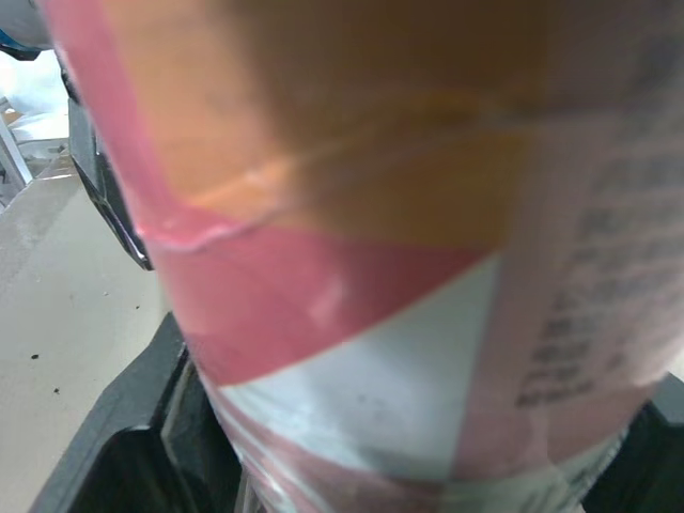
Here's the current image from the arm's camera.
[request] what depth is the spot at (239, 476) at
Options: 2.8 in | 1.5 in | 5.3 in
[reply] 2.8 in
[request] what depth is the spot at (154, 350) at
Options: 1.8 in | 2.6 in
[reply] 2.6 in
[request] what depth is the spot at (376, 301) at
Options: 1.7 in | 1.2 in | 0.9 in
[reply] 1.7 in
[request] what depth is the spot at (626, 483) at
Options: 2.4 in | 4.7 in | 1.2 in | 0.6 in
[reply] 2.4 in
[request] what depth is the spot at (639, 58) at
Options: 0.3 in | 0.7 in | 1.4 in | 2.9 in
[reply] 1.4 in
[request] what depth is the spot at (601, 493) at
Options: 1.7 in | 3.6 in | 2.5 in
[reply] 2.5 in
